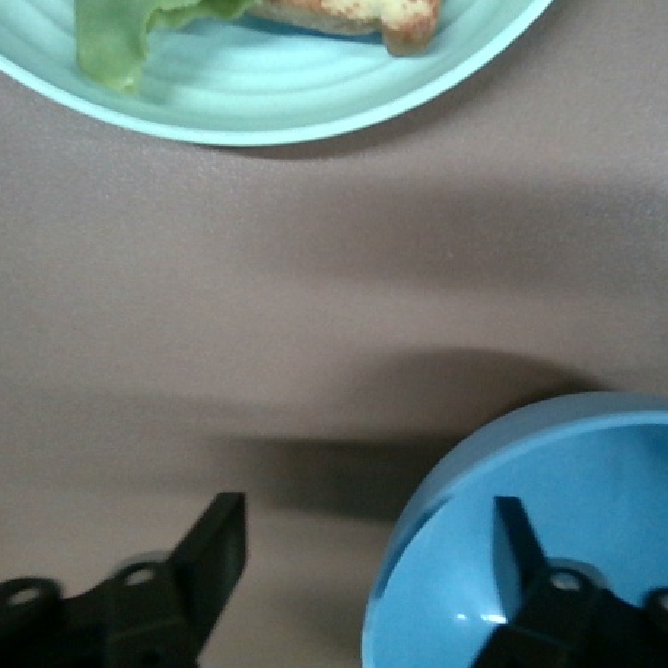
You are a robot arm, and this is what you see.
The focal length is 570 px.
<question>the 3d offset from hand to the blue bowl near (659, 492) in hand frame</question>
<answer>right 3.8 inches, up 0.1 inches, forward 1.0 inches</answer>
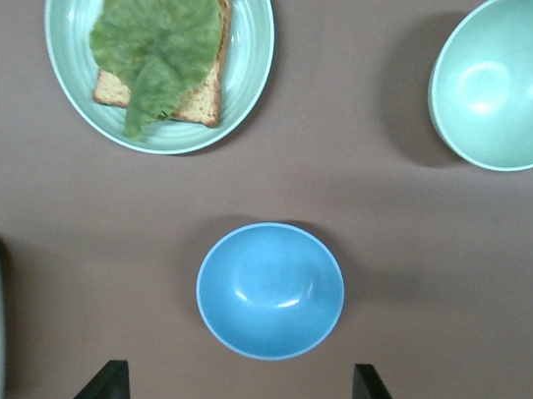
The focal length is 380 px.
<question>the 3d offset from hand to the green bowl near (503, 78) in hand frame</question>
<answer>right 8.8 inches, up 7.5 inches, forward 7.5 inches</answer>
